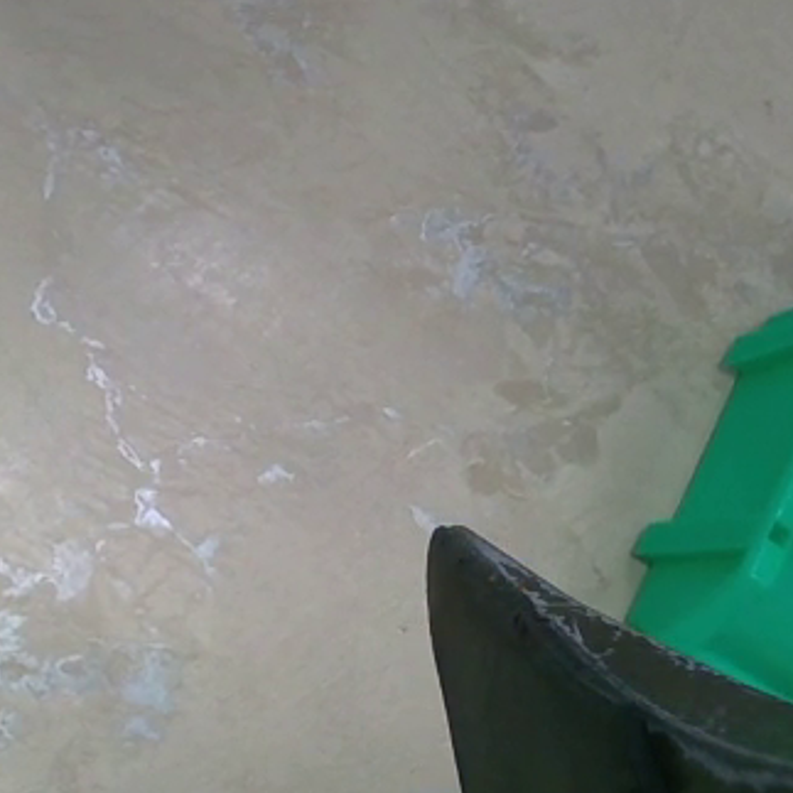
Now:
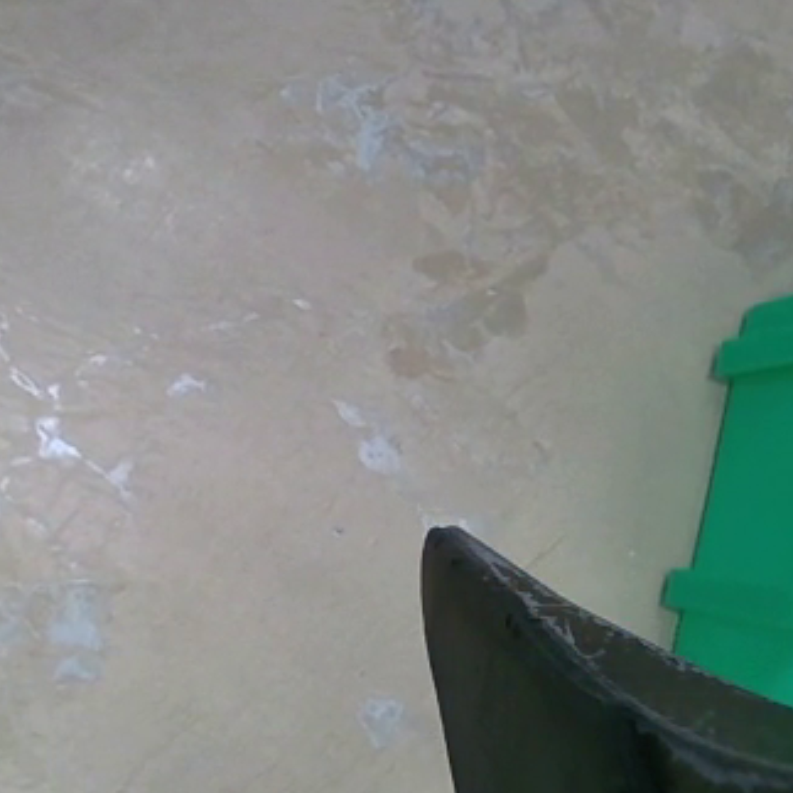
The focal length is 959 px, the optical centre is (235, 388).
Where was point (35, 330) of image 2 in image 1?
[145, 407]
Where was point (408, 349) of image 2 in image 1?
[484, 466]
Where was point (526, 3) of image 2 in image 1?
[620, 163]
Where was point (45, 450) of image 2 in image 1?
[140, 519]
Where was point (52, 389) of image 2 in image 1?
[154, 463]
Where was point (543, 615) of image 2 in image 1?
on the gripper
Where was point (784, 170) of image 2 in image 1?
out of view
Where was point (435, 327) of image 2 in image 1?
[511, 449]
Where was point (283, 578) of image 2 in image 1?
[346, 667]
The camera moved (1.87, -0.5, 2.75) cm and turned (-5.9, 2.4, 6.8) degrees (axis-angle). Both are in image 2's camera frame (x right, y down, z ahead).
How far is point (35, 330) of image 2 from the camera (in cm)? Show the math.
Match in image 1: (145, 407)
Lens distortion: small
Corrected for the turn = (145, 407) rotated by (5.9, -2.4, -6.8) degrees = (101, 321)
Disparity in x = 101 - 35 = 66 px
Pixels from centre = 101 - 235 = -134 px
Depth = (focal length * move right - pixels from centre * move ahead) / disparity = (959 * 1.87 - (-134) * 2.75) / 66 = (1793.33 - (-368.5)) / 66 = 2161.83 / 66 = 32.8 cm
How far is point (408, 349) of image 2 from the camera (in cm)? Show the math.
Match in image 1: (484, 466)
Lens distortion: small
Corrected for the turn = (484, 466) rotated by (5.9, -2.4, -6.8) degrees = (443, 340)
Disparity in x = 443 - 408 = 35 px
Pixels from centre = 443 - 235 = 208 px
Depth = (focal length * move right - pixels from centre * move ahead) / disparity = (959 * 1.87 - 208 * 2.75) / 35 = (1793.33 - 572) / 35 = 1221.33 / 35 = 34.9 cm
